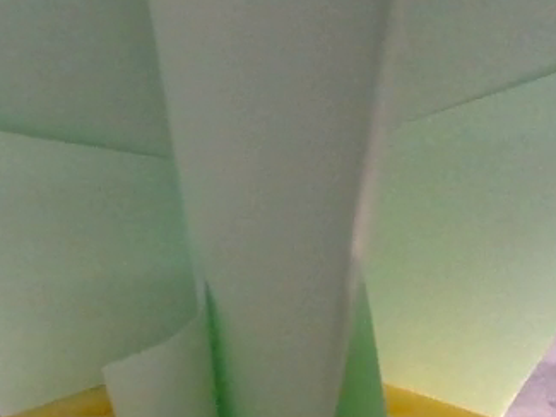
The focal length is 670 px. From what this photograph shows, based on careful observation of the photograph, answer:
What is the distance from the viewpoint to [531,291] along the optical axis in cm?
9.0

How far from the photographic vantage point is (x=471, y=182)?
0.273ft

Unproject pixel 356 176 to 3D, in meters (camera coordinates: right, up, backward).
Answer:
(0.009, 0.004, -0.080)

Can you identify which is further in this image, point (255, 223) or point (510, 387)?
point (510, 387)

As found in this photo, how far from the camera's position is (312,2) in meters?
0.076

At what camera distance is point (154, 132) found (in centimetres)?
7.8

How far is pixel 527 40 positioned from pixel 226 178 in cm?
3.9

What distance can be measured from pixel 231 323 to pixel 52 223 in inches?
1.02

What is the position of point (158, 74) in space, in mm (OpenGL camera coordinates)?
(-14, 16, -77)

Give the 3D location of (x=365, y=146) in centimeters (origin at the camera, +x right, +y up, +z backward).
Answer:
(1.0, 0.7, -8.0)

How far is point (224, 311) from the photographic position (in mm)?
72

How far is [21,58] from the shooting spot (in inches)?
2.93

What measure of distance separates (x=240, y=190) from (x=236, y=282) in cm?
1.0

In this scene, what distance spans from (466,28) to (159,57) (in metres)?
0.036

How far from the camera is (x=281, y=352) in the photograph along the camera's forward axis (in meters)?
0.071

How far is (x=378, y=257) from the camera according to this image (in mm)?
84

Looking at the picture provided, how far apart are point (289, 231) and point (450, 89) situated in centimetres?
2.6

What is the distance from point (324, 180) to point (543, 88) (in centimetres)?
2.9

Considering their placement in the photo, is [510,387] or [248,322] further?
[510,387]

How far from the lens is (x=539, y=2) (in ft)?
0.259
